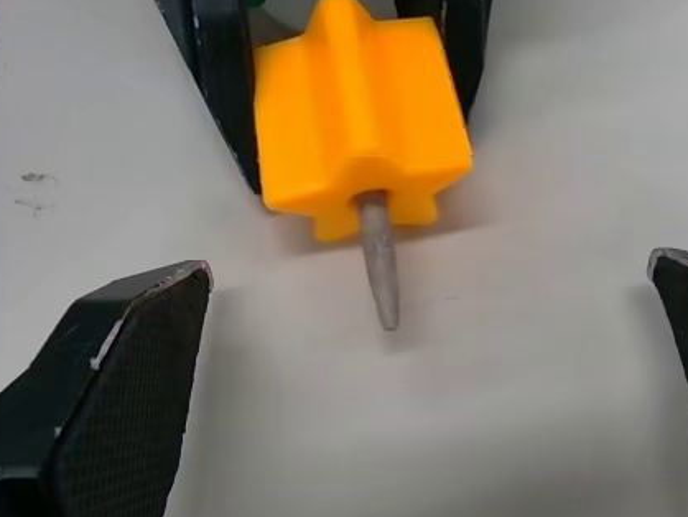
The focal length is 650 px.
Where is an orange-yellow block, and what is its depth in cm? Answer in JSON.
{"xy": [357, 101], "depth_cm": 9.5}
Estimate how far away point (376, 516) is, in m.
0.095
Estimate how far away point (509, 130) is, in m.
0.122
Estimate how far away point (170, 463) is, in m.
0.082
